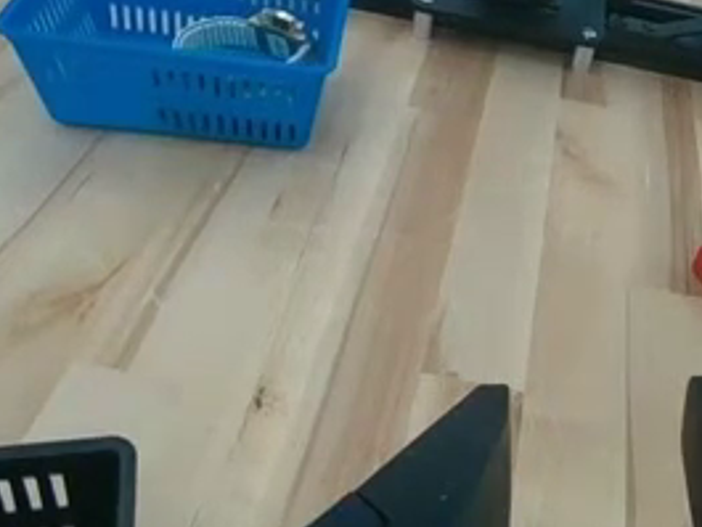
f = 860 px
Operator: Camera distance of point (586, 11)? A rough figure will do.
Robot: It's 552mm away.
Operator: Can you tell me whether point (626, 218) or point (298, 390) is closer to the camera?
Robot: The closer one is point (298, 390).
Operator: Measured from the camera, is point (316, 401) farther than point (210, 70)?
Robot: no
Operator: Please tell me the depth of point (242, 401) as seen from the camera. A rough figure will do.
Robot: Looks like 346mm.
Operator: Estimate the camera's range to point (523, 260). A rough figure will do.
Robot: I'd say 411mm.
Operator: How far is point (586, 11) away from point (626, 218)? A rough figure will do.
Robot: Looks like 183mm.
